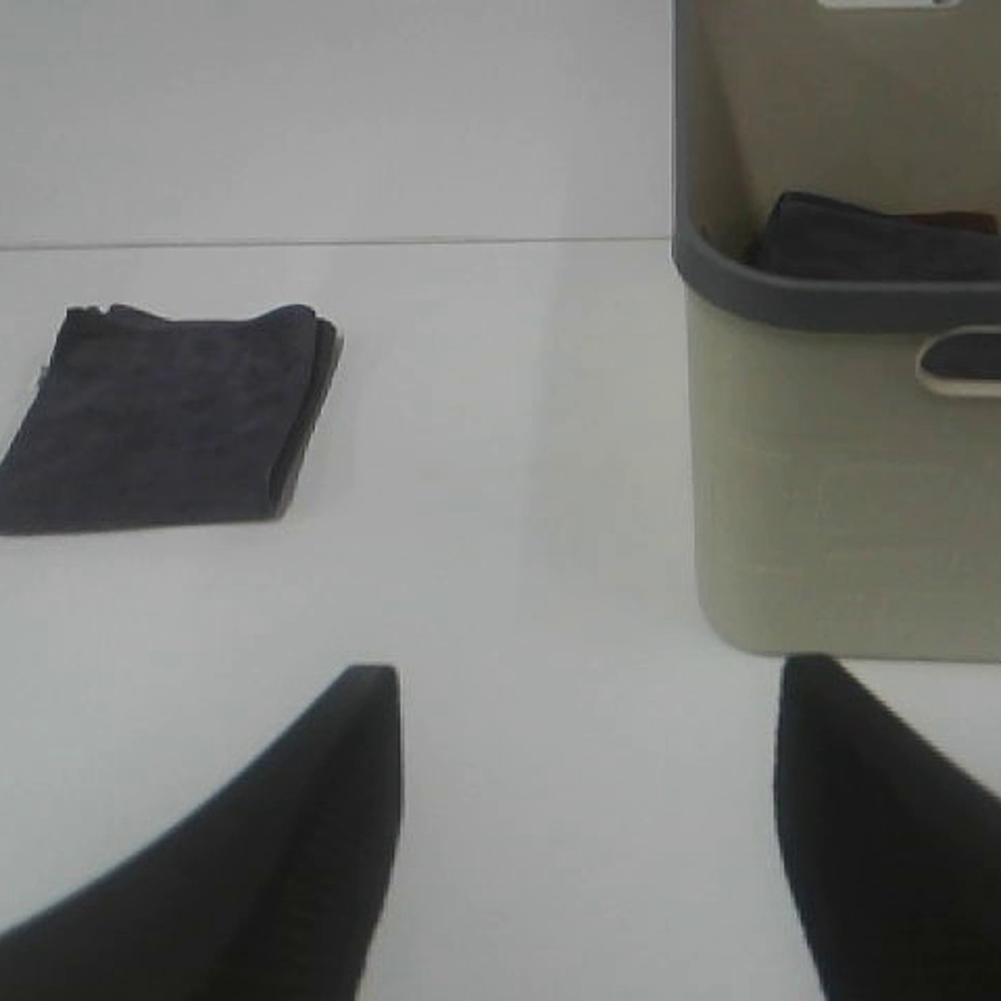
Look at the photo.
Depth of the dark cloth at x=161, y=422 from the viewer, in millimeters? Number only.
585
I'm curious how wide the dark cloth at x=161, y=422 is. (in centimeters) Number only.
15.7
